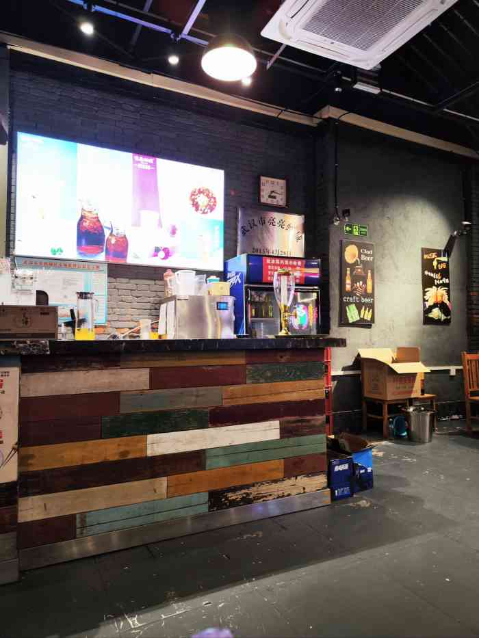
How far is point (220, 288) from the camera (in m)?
4.424
